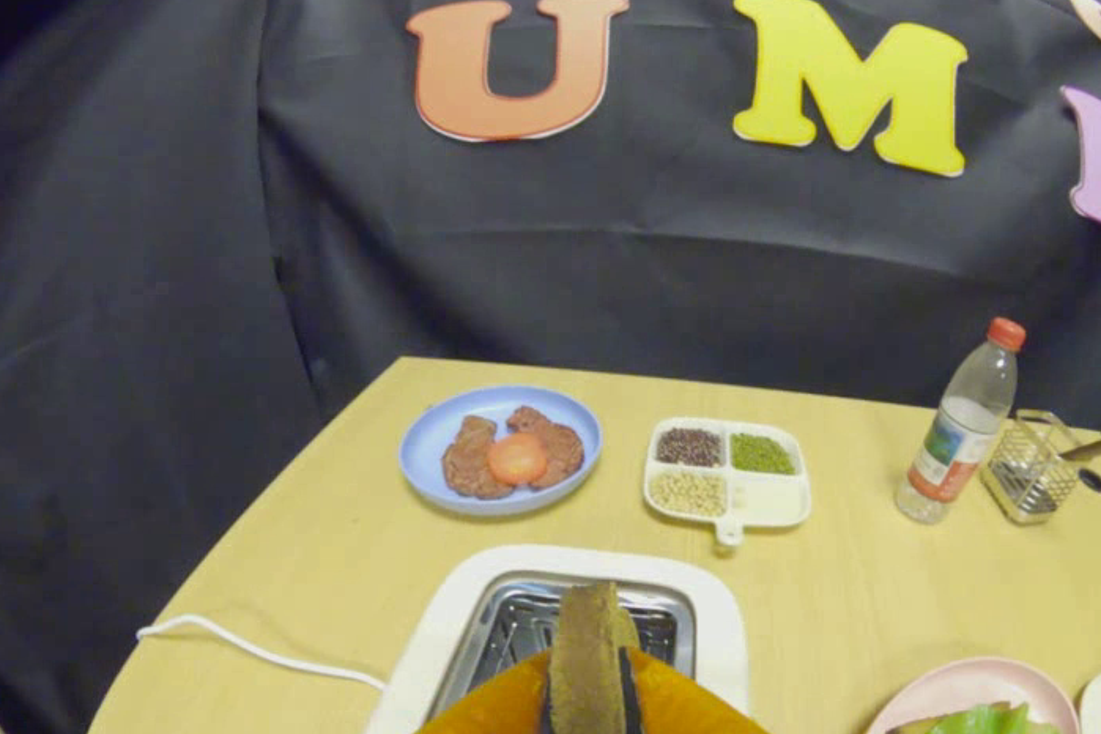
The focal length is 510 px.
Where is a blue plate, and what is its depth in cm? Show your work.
Pixel: (424, 444)
Edges: (402, 471), (601, 429)
Span in the image = sqrt((601 - 402)^2 + (471 - 429)^2) = 203 px
True span: about 20.7 cm
Distance from the camera = focal length * true span / span in the image = 510 * 20.7 / 203 = 52.0 cm
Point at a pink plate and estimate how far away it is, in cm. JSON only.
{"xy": [963, 681], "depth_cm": 26.4}
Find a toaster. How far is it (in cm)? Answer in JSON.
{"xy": [715, 610], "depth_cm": 17.5}
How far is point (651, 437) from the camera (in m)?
0.527
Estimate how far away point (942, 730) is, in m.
0.222
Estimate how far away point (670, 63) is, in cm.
49.9
